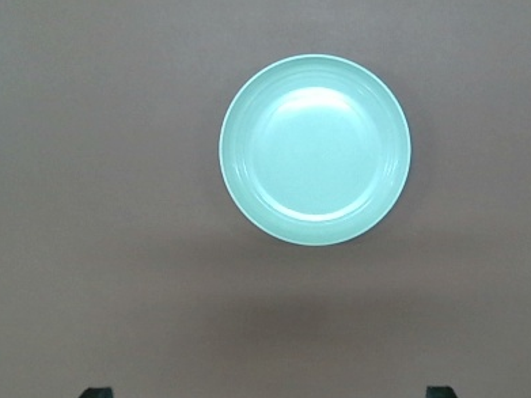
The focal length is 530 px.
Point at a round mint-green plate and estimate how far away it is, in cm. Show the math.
Position in the image: (314, 144)
Edge pixels: (220, 150), (410, 150)
Span in pixels = 410 - 220 = 190 px
True span ≈ 19.6 cm
Distance from the camera = focal length × true span / span in pixels = 530 × 19.6 / 190 = 54.7 cm
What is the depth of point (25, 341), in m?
0.61
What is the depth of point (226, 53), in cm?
55.5
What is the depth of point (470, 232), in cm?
57.6
